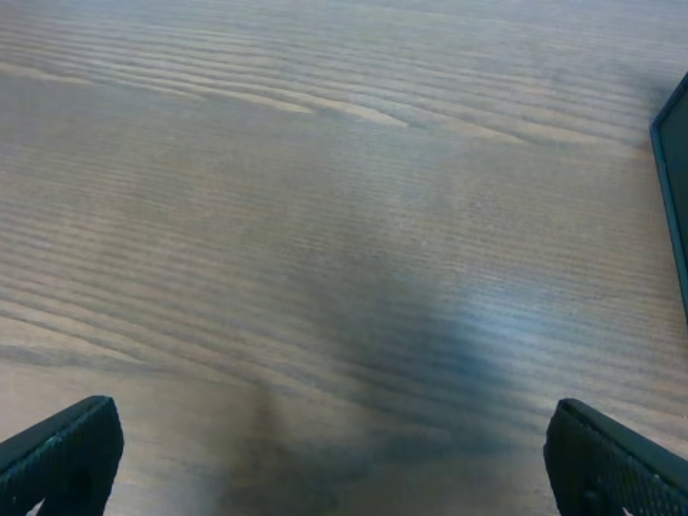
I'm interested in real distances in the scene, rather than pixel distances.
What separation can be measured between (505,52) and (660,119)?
0.377 ft

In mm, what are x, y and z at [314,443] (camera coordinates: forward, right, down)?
(188, -12, 75)

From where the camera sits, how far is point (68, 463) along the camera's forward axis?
0.076 metres

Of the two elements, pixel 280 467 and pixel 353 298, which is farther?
pixel 353 298

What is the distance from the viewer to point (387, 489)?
179 mm

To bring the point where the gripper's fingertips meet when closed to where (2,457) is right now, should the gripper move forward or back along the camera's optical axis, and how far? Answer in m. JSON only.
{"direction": "back", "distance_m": 0.030}

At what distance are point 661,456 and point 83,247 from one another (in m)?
0.253

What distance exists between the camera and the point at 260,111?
30.3 cm

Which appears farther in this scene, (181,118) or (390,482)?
(181,118)

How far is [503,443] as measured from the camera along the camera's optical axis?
0.622 feet

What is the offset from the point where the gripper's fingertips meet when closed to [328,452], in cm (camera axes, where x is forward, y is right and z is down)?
(9.1, -0.2, 4.4)

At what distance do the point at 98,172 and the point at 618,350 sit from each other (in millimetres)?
291

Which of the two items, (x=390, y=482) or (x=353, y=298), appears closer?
(x=390, y=482)

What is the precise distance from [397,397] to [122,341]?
0.127m

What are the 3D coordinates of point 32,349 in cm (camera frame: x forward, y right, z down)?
(20.8, -14.4, 4.2)

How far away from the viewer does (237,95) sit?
31.1cm

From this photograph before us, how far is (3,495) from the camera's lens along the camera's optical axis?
0.062m

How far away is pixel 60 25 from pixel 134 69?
0.314ft

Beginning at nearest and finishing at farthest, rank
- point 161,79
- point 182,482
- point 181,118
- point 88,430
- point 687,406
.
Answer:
point 88,430
point 182,482
point 687,406
point 181,118
point 161,79

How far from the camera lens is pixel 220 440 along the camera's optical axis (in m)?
0.188

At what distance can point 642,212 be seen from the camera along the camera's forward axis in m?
0.258

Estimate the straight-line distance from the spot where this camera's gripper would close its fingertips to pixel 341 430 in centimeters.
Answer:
10.3

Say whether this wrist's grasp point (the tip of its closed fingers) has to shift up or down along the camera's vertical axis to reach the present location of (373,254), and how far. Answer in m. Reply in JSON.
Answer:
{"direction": "up", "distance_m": 0.036}

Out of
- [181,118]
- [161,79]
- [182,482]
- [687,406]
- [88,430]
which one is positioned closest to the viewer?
[88,430]

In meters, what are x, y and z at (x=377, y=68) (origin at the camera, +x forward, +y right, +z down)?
(0.331, 0.024, -0.135)

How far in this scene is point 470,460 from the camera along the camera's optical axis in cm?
18.5

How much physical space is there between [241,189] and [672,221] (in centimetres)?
23.5
